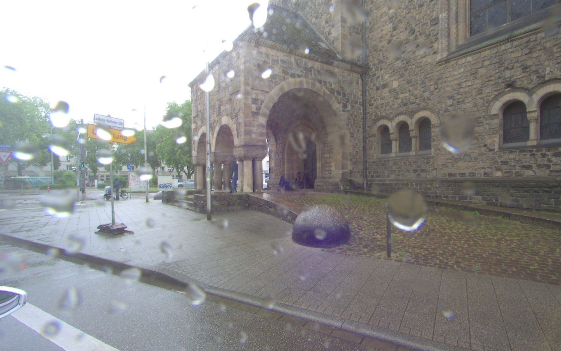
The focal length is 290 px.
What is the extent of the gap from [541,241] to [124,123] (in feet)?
32.8

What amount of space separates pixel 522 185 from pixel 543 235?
14.6 feet

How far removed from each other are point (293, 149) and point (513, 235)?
43.7ft

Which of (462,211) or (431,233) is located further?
(462,211)

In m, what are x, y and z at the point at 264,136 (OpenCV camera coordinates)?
(-0.68, -1.77, 11.90)

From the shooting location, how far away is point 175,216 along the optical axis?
1023 cm

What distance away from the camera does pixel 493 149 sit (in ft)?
34.4

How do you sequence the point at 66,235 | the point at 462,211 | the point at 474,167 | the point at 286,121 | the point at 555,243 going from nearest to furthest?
the point at 555,243 → the point at 66,235 → the point at 462,211 → the point at 474,167 → the point at 286,121

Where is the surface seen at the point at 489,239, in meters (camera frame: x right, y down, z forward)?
(4.34, 1.17, 5.97)

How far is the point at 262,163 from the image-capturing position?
12.0 m

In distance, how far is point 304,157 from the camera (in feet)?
60.7

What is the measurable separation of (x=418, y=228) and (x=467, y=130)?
6.45 metres

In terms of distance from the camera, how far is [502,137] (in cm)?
1040

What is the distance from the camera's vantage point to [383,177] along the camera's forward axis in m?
14.3

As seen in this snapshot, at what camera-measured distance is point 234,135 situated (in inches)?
480

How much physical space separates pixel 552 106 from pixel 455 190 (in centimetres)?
392

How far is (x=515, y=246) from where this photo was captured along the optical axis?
5486 millimetres

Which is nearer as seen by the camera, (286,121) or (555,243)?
(555,243)

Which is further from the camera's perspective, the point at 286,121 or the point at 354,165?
the point at 286,121

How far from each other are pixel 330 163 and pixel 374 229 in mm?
8469

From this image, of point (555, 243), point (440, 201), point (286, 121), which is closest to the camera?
point (555, 243)

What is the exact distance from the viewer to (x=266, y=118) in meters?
11.9

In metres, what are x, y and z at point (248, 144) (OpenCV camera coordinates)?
(-1.30, -1.40, 11.48)
